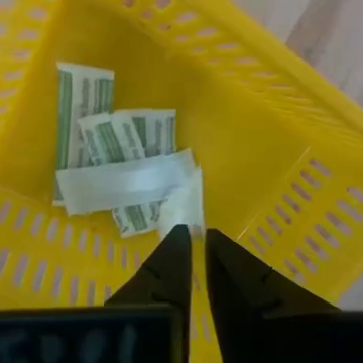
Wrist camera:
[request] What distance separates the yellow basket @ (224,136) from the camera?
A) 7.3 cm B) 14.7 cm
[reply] B
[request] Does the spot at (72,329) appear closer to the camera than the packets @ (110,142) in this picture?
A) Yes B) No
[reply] A
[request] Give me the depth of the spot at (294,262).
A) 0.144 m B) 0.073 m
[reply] A
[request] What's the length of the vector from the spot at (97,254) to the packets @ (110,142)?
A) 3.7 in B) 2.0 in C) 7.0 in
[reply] B
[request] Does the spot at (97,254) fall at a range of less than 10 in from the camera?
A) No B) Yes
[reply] B
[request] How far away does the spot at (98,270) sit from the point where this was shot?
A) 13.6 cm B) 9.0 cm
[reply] A
